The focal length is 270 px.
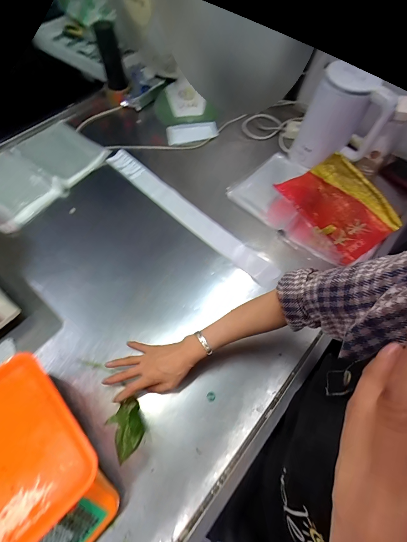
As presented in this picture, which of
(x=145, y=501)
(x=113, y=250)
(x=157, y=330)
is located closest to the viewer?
(x=145, y=501)

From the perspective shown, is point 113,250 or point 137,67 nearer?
point 113,250

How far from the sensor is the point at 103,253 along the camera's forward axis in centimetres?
65.0

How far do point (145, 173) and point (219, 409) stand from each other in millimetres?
618

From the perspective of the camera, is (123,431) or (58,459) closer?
(58,459)

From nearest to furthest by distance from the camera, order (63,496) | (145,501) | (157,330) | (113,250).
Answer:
1. (63,496)
2. (145,501)
3. (157,330)
4. (113,250)

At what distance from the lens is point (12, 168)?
0.721 meters

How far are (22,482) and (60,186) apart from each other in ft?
2.091

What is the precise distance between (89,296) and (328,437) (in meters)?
0.525

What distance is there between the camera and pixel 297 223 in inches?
26.08

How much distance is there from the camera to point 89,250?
665mm

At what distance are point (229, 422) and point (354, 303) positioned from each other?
0.320m

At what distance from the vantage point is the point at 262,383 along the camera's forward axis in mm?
514

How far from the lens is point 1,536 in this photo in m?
0.334

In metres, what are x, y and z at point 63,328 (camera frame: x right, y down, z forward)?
(-0.298, 0.124, 0.566)

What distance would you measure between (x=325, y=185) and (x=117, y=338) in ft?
2.125

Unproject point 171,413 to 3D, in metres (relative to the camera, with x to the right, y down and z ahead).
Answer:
(-0.059, 0.268, 0.498)

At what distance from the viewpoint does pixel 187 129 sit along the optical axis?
812 mm

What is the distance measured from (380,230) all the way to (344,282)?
448 mm

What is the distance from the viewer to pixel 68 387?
1.717 ft

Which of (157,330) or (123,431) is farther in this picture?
(157,330)

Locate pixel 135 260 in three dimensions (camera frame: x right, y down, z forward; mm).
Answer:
(-159, -25, 620)

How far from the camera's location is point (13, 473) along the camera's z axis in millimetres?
370
